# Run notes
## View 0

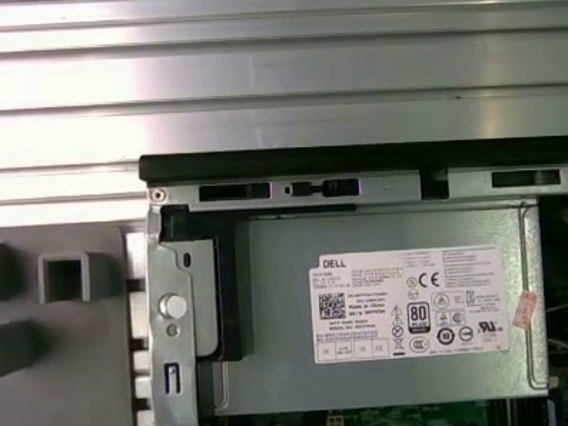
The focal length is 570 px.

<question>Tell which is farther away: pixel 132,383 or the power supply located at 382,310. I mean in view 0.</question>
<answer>pixel 132,383</answer>
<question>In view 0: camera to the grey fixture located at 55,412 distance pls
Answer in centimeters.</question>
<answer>36.5 centimetres</answer>
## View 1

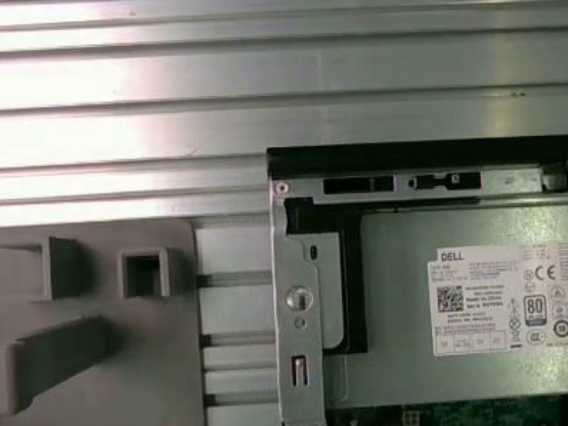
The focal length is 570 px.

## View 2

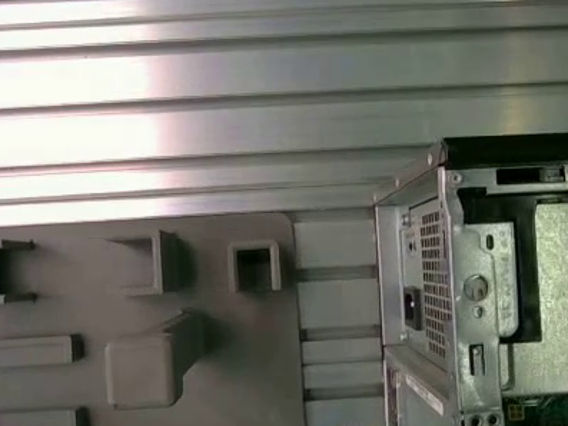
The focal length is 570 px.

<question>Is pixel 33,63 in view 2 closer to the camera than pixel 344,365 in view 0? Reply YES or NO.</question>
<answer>NO</answer>
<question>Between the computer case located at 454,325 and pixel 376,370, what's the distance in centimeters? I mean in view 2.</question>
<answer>17.7 centimetres</answer>
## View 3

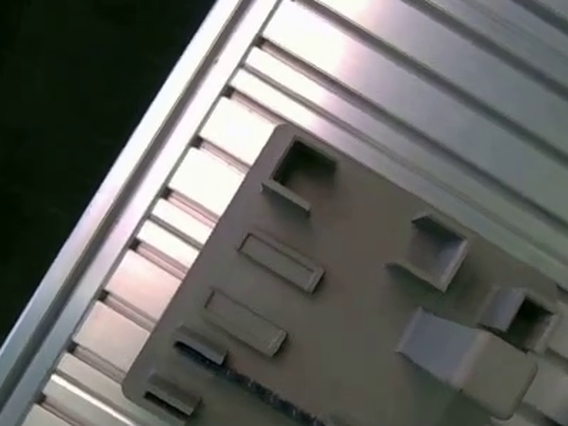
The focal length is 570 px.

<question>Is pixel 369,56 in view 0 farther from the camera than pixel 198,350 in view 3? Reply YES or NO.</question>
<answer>YES</answer>
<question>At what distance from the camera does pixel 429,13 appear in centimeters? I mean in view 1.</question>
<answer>39.6 centimetres</answer>
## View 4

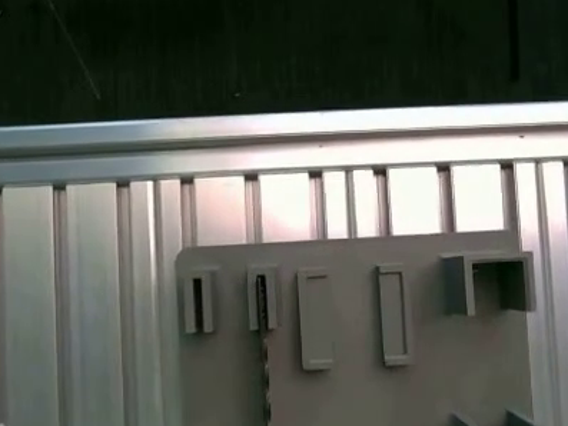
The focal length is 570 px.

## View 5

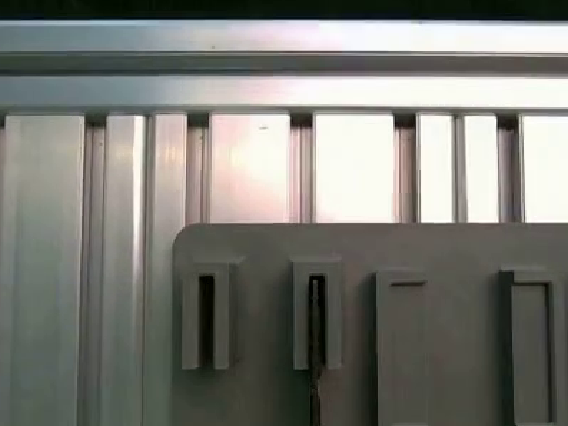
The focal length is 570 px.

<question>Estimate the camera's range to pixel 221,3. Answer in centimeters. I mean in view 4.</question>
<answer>120.2 centimetres</answer>
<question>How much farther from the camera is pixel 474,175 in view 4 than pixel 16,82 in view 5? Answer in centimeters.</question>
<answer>13.0 centimetres</answer>
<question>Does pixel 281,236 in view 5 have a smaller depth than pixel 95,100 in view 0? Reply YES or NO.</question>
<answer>YES</answer>
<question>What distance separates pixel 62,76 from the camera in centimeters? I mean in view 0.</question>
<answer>39.2 centimetres</answer>
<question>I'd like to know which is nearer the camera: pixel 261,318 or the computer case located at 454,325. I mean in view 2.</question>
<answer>the computer case located at 454,325</answer>
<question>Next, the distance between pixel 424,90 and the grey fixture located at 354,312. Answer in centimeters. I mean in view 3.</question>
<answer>15.7 centimetres</answer>
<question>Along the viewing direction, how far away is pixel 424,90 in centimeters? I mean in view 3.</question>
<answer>38.6 centimetres</answer>
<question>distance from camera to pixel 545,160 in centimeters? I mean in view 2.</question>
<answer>21.4 centimetres</answer>
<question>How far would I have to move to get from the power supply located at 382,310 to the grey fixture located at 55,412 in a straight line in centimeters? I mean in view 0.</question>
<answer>25.5 centimetres</answer>
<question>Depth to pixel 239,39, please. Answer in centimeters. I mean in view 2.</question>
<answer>39.2 centimetres</answer>
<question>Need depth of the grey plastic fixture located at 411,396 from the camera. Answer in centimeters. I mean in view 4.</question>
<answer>33.0 centimetres</answer>
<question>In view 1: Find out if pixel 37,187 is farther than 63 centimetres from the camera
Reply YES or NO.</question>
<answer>NO</answer>
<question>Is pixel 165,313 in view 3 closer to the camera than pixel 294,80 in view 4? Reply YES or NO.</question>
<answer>YES</answer>
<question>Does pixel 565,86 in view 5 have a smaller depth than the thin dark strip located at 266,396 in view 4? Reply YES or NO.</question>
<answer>YES</answer>
